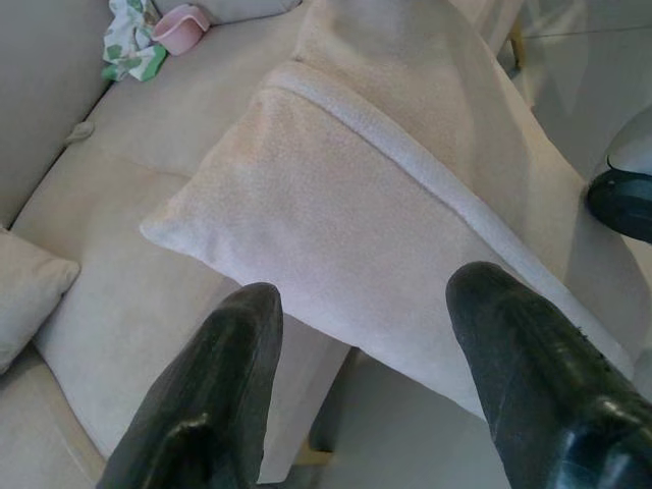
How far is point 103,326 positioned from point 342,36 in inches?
16.04

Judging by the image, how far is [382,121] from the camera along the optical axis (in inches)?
9.60

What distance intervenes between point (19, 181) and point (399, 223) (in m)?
0.855

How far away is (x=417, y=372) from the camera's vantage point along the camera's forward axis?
1.050 feet

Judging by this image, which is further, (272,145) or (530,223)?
(530,223)

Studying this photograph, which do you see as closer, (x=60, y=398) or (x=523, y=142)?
(x=523, y=142)

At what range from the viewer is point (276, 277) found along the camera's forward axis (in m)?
0.258

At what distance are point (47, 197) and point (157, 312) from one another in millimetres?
516

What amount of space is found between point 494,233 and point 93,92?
2.762ft

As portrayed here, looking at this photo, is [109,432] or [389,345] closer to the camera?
[389,345]

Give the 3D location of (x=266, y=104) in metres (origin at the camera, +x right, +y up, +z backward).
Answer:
(-0.035, 0.087, -0.246)

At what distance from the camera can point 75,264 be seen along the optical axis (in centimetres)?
53.7

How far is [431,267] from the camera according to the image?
0.921 ft

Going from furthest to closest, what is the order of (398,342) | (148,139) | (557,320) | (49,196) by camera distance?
(49,196) → (148,139) → (398,342) → (557,320)

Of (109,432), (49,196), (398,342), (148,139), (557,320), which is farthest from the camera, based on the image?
(49,196)

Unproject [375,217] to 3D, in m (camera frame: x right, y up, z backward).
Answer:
(0.031, 0.020, -0.258)

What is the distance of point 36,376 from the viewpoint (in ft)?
1.724

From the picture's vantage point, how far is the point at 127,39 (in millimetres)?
761

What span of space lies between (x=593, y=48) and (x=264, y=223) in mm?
885

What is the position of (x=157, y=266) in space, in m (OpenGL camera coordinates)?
(-0.187, -0.018, -0.459)

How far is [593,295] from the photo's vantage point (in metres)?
0.345

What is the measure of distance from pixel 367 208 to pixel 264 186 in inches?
2.51

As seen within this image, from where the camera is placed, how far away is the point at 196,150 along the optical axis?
0.520 metres
